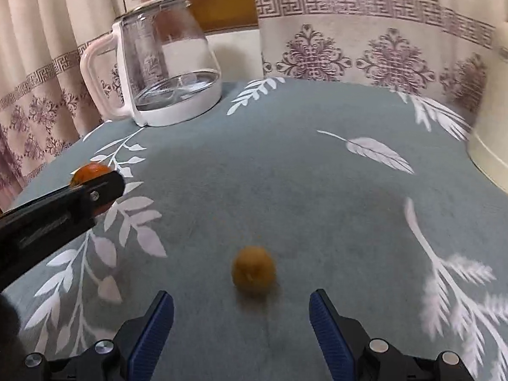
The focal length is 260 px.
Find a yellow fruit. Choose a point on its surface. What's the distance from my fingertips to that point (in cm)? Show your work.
Where the fingertips would meet: at (243, 298), depth ≈ 12.9 cm
Yellow fruit: at (254, 273), depth ≈ 14.7 cm
Ahead = object depth − fingertip depth = 14.7 − 12.9 = 1.8 cm
Right of the fingertips ≈ 0.6 cm
Down from the fingertips ≈ -1.0 cm
Distance = √(ahead² + right² + down²) = √(1.8² + 0.6² + (-1.0)²) = 2.1 cm
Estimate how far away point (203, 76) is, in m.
0.352
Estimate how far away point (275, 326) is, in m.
0.141
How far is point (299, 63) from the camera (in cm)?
40.0
